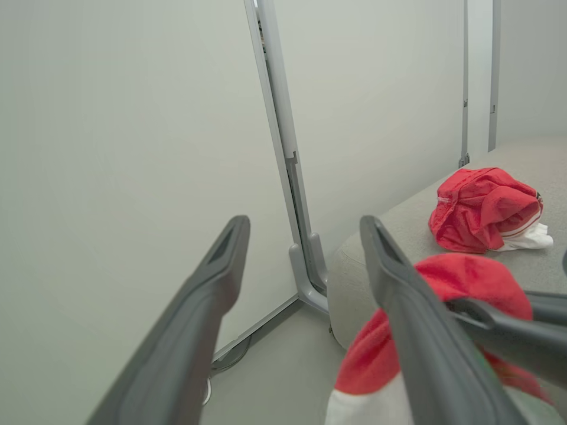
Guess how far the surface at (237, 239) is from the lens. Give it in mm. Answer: 94
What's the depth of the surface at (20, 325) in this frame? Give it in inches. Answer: 20.3
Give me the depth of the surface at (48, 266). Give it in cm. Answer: 52.2
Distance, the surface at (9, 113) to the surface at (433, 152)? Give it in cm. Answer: 133.8
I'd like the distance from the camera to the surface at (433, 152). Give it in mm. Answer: 1220
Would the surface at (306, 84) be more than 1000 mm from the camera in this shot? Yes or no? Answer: No.
